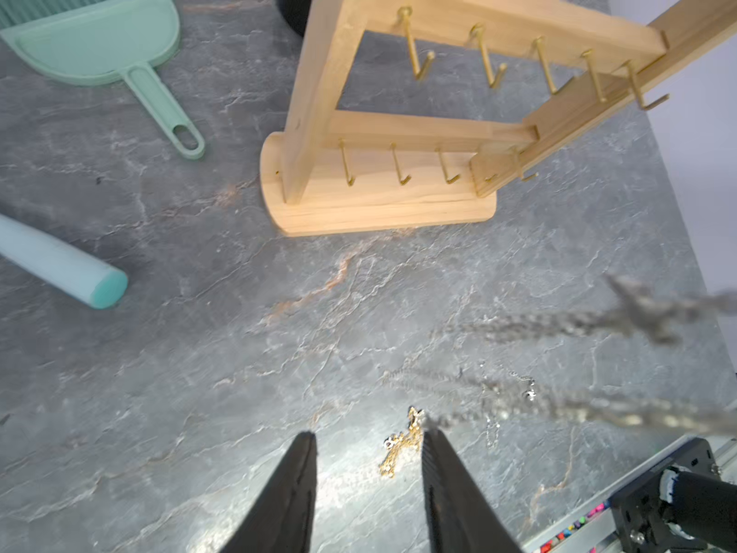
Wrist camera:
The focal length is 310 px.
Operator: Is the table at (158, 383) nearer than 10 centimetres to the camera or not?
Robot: No.
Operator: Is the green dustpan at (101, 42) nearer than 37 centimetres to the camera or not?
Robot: Yes.
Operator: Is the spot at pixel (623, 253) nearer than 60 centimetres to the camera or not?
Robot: Yes.
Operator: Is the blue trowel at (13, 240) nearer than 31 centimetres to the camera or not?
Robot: Yes.
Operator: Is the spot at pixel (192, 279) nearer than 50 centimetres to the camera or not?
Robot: Yes.
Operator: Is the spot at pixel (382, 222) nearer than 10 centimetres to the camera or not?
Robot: No.
